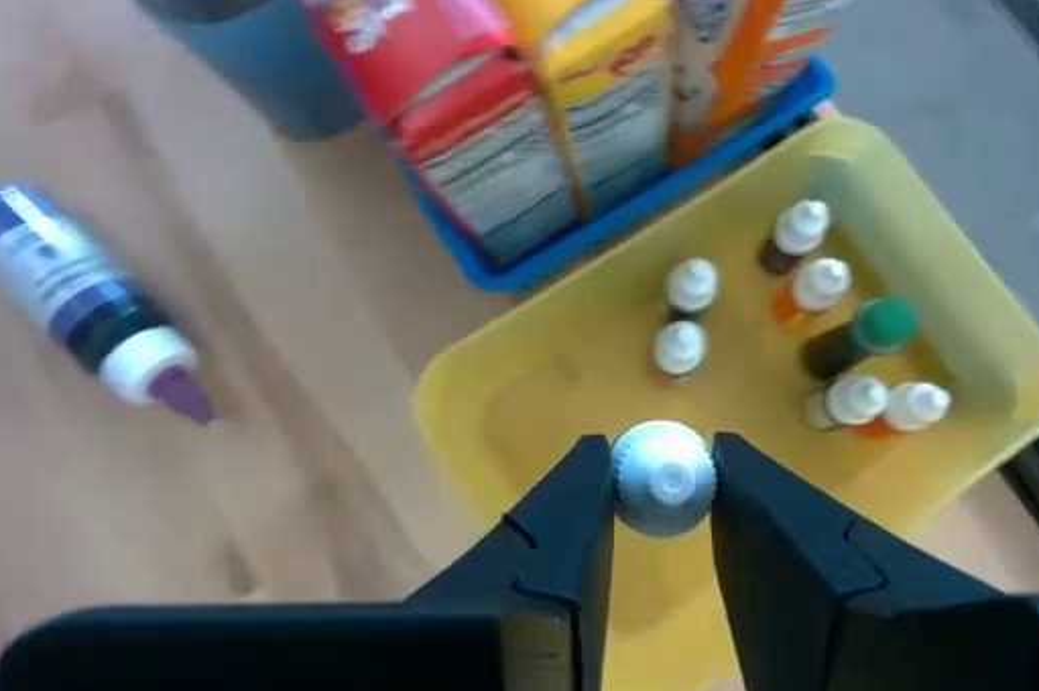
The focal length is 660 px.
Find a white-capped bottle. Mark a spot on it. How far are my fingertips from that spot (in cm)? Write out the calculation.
Where the fingertips would meet: at (672, 472), depth ≈ 10.9 cm
White-capped bottle: at (665, 478), depth ≈ 9.1 cm
Ahead = object depth − fingertip depth = 9.1 − 10.9 = -1.8 cm
Right of the fingertips ≈ -0.3 cm
Down from the fingertips ≈ -0.2 cm
Distance = √(ahead² + right² + down²) = √((-1.8)² + (-0.3)² + (-0.2)²) = 1.8 cm
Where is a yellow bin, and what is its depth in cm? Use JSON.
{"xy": [981, 332], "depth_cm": 22.7}
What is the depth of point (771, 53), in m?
0.212
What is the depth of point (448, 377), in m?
0.210
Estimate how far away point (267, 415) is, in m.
0.261
